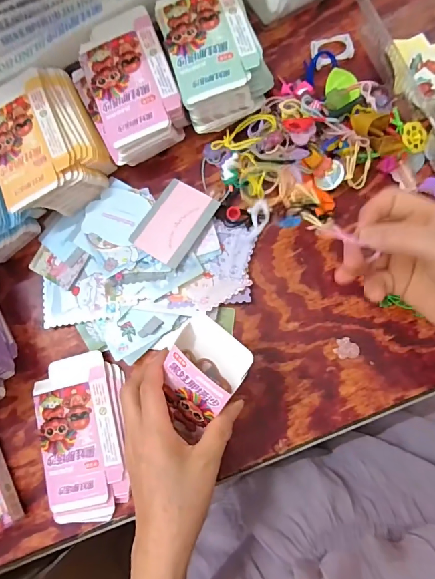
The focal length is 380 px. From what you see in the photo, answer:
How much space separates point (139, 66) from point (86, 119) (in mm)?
80

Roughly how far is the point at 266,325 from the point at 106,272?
0.182 metres

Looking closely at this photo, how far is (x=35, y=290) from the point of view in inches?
16.93

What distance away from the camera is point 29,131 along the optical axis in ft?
1.334

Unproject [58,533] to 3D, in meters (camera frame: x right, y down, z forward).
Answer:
(-0.164, 0.252, 0.381)

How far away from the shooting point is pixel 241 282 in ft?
1.308

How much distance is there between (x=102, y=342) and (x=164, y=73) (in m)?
0.290

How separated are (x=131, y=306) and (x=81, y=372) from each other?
87mm

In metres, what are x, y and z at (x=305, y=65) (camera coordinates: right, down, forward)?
(0.098, -0.251, 0.443)

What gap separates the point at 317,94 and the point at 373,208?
186 mm

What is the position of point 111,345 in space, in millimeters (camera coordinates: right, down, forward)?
(-113, 60, 404)

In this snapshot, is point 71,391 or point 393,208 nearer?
point 393,208

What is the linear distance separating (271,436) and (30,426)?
26.0cm

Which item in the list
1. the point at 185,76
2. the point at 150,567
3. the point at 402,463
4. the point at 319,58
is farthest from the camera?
the point at 319,58

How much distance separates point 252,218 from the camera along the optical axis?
0.406m

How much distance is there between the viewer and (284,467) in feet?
1.292

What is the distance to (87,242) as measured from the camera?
16.74 inches

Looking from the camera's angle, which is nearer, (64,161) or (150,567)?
(150,567)

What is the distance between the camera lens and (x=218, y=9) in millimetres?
404

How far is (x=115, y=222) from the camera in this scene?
42.2 centimetres

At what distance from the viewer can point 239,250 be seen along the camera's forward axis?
1.336 ft

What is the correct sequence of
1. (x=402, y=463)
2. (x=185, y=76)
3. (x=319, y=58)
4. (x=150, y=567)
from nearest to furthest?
(x=150, y=567), (x=402, y=463), (x=185, y=76), (x=319, y=58)
